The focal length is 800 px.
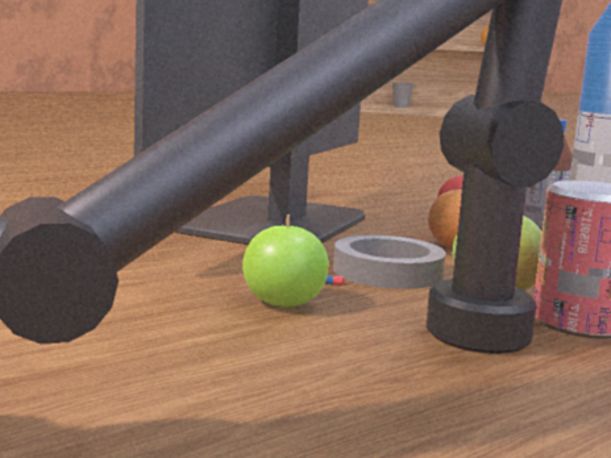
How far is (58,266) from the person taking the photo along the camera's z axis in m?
0.36

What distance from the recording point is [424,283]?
2.381 feet

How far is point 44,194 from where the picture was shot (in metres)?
1.04

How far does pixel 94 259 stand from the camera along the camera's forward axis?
0.36 m

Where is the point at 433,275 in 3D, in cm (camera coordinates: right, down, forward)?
(11.4, 4.2, 73.2)

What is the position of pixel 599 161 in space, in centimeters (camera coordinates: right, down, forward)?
(28.7, -6.7, 80.8)

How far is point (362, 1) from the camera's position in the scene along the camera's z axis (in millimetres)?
1119

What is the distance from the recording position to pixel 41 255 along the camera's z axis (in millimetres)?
353

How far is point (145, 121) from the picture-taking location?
65.6 cm

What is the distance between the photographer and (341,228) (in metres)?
0.91

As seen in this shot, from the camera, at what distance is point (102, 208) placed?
381mm

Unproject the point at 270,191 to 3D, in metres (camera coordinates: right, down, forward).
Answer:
(-0.041, -0.043, 0.906)
